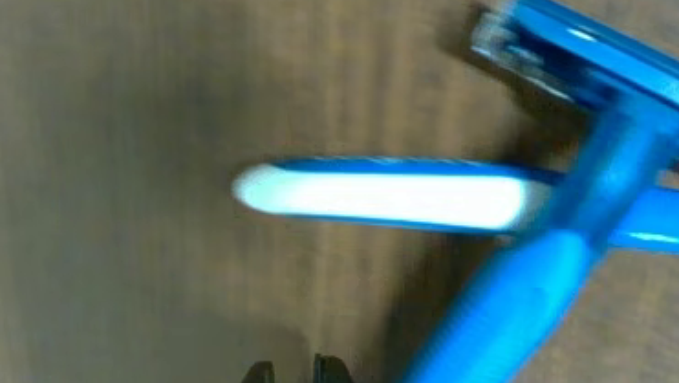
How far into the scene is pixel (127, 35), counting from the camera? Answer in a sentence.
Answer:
Relative to the camera, pixel (127, 35) sits at a depth of 10.9 centimetres.
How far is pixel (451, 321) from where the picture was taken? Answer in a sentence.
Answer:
Pixel (451, 321) is at a depth of 9.2 centimetres.
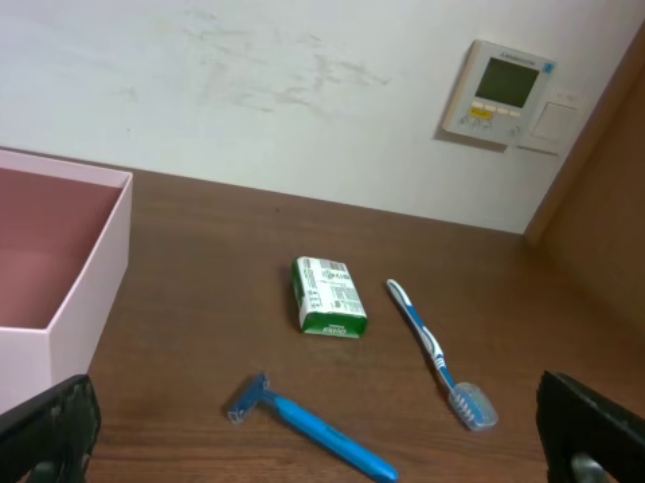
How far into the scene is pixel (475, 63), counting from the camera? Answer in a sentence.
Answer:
Relative to the camera, pixel (475, 63) sits at a depth of 58.0 centimetres.
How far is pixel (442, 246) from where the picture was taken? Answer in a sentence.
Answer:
Pixel (442, 246) is at a depth of 64.1 centimetres.
